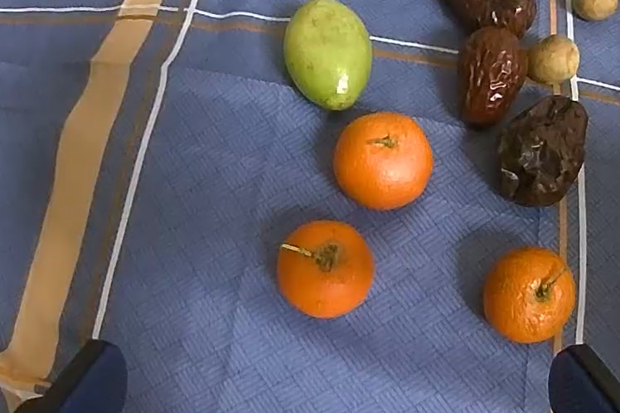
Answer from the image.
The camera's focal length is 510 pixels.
Q1. Turn the picture a full 360 degrees. Is the orange at 530,293 now to the left or right of the green fruit at 326,43?
A1. Right

Q2. Would you be wrong to say the orange at 530,293 is in neither the centre nor the right of the picture?
A2. Yes

Q3. Viewing this photo on a small screen that starts at the top and scrolls down, which of the green fruit at 326,43 or the orange at 530,293 comes into view last?
A3. The orange

